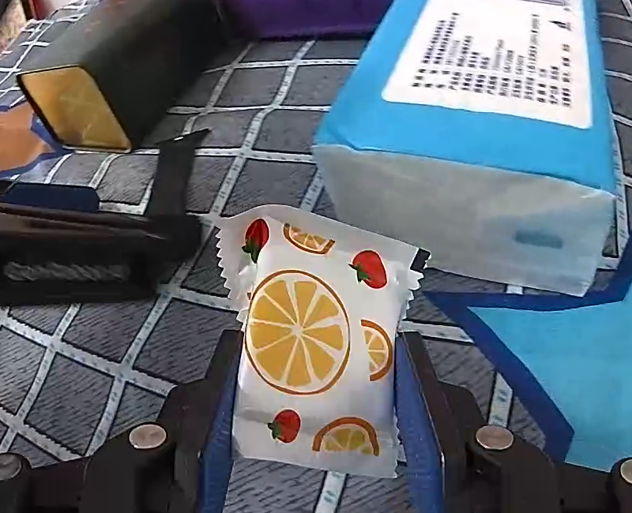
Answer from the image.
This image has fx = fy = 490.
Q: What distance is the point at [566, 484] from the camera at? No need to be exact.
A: 70 millimetres
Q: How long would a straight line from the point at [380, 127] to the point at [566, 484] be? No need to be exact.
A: 105 millimetres
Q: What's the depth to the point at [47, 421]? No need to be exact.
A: 165 millimetres
